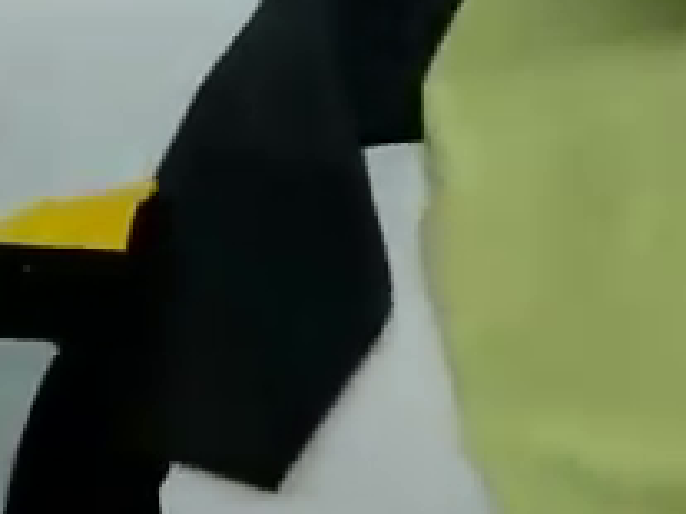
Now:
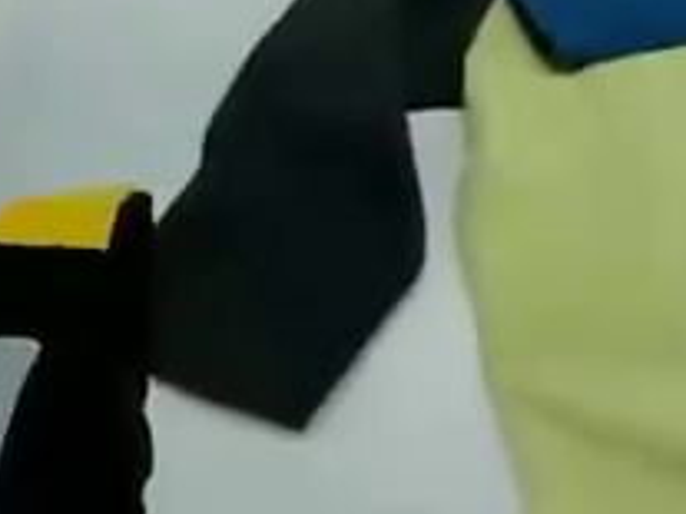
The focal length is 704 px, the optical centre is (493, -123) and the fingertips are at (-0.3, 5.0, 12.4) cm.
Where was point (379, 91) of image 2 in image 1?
[334, 122]
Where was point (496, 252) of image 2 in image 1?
[467, 290]
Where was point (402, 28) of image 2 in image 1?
[356, 53]
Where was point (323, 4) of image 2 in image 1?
[272, 31]
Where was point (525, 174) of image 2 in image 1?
[493, 201]
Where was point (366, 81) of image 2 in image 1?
[321, 111]
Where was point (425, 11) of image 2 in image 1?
[380, 34]
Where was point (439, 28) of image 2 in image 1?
[394, 52]
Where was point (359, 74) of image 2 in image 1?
[314, 103]
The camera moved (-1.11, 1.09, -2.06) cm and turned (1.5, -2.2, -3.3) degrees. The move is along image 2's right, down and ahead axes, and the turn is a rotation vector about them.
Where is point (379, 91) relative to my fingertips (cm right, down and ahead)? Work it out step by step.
Match in image 1: (334, 122)
Lens distortion: too large to triangulate
Depth: about 28.4 cm
Right of the camera: about -4.8 cm
Down from the camera: about 9.0 cm
Offset = (right, down, depth) - fingertips = (-4.8, 9.0, 28.4) - (-0.3, 5.0, 12.4) = (-4.5, 4.0, 16.0) cm
Between the fingers? no
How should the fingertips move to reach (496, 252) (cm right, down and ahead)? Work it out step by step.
Match in image 1: (467, 290)
Lens distortion: too large to triangulate
Depth: about 23.7 cm
Right of the camera: about 0.1 cm
Down from the camera: about 14.0 cm
Offset = (right, down, depth) - fingertips = (0.1, 14.0, 23.7) - (-0.3, 5.0, 12.4) = (0.4, 9.0, 11.3) cm
Between the fingers? no
